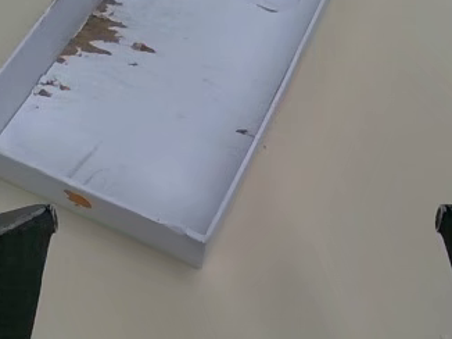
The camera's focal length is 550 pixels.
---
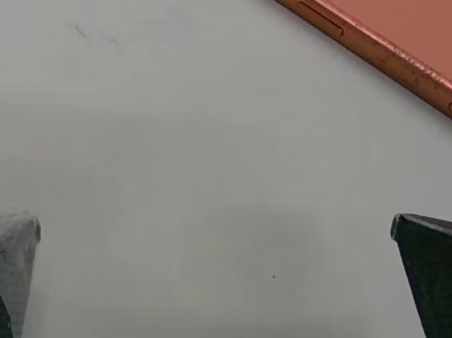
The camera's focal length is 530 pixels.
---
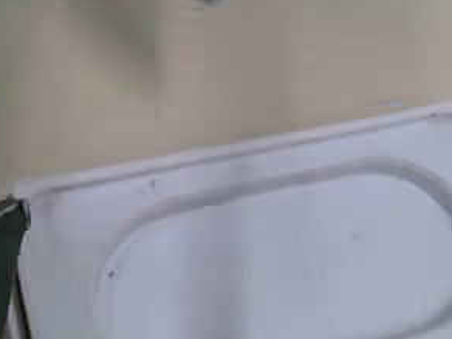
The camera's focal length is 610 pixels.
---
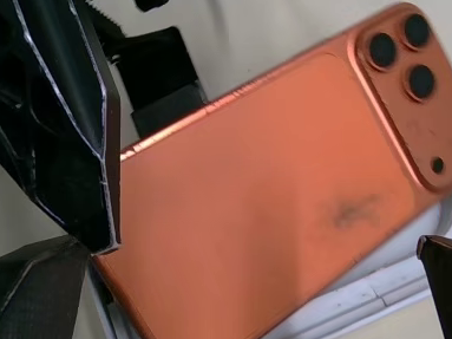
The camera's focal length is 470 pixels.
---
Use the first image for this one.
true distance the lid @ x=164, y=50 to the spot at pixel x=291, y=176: 82 millimeters
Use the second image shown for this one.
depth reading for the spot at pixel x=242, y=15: 163 millimeters
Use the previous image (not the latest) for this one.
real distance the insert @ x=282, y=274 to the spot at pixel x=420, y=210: 55 millimeters
